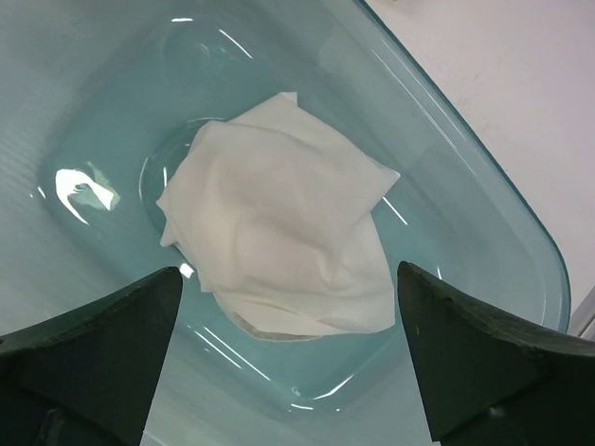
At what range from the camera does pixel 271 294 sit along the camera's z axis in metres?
0.246

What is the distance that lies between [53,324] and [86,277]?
196 millimetres

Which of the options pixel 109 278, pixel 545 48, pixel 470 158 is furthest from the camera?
pixel 545 48

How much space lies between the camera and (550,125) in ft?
0.976

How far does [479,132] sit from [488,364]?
10.18 inches

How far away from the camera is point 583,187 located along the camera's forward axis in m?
0.310

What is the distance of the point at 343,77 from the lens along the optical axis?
25.0 cm

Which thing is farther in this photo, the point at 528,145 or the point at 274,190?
the point at 528,145

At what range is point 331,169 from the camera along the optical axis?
0.236 m

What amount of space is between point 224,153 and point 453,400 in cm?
17.8

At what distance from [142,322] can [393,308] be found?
20.7cm

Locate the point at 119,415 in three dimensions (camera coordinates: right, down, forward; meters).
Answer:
(-0.048, 0.052, 0.100)

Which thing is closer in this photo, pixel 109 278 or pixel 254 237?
pixel 254 237

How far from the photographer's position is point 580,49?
29.1 centimetres

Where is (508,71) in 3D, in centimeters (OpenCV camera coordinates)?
(16.3, -11.8, 28.6)

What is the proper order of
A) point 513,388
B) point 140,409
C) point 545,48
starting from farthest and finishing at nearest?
point 545,48, point 140,409, point 513,388

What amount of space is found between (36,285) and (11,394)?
23.7 centimetres

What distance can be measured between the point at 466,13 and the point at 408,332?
0.841 ft

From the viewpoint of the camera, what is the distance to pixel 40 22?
238mm

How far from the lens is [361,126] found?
0.852 ft

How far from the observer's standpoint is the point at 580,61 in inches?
11.53

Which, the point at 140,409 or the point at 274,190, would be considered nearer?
the point at 140,409

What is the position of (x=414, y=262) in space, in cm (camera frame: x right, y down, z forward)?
(8.9, 3.0, 28.2)
